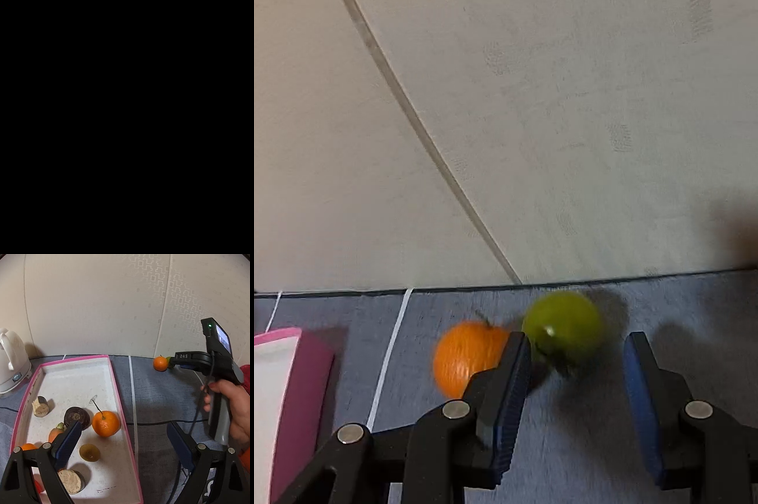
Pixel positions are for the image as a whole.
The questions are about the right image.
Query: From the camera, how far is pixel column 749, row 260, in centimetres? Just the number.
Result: 14.9
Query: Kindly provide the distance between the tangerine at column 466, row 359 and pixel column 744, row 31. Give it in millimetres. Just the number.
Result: 162
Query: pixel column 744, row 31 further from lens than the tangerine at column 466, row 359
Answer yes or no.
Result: no
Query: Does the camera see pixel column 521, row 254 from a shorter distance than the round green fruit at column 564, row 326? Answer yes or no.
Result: no
